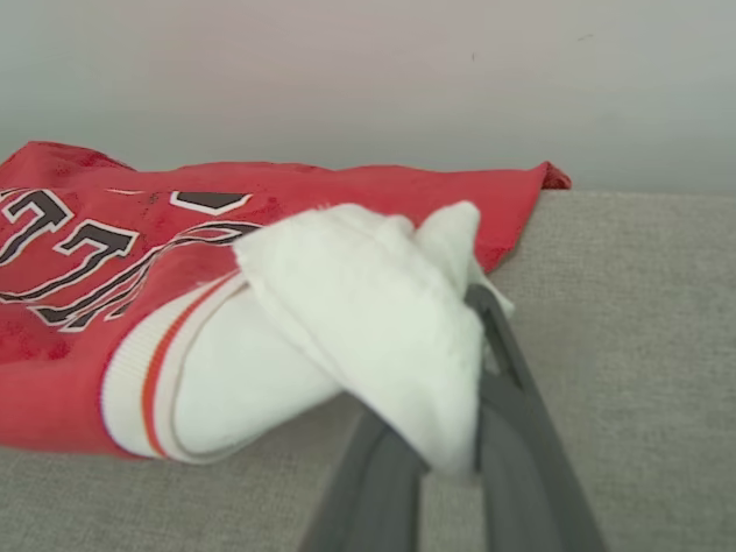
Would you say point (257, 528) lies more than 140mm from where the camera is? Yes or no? Yes.
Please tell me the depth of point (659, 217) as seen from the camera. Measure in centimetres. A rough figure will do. 24cm.
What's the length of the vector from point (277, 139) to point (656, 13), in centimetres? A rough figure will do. 28cm.
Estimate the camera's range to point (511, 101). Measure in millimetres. 371mm.
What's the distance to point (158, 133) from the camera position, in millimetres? 473mm.
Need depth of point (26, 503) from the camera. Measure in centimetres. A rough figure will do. 22cm.
